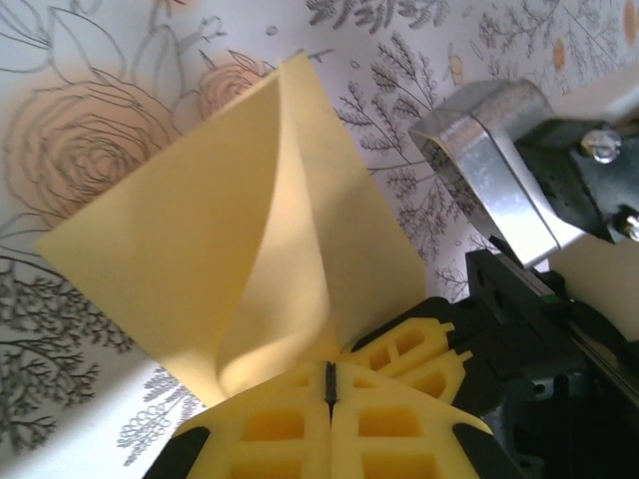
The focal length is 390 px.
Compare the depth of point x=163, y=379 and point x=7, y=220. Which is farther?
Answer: Point x=163, y=379
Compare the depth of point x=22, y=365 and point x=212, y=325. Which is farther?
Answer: Point x=212, y=325
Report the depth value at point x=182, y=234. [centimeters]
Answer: 10.3 cm
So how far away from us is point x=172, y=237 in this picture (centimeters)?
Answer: 10.1 cm
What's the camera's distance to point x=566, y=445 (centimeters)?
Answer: 10.1 cm
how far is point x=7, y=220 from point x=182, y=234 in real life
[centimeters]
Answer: 3.7 cm
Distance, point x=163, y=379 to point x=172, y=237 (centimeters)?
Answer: 3.9 cm
